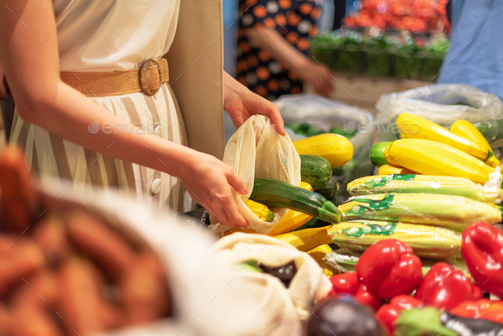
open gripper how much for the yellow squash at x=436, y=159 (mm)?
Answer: Probably around 64 mm.
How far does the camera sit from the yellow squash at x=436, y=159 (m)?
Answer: 1.039 m.
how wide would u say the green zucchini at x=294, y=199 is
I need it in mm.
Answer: 39 mm wide.
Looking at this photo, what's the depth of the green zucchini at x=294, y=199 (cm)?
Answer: The camera is 91.4 cm from the green zucchini at x=294, y=199.
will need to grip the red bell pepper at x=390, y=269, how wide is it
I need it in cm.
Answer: Something like 8.8 cm.
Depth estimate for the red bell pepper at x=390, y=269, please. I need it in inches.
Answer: It's 28.1 in away.
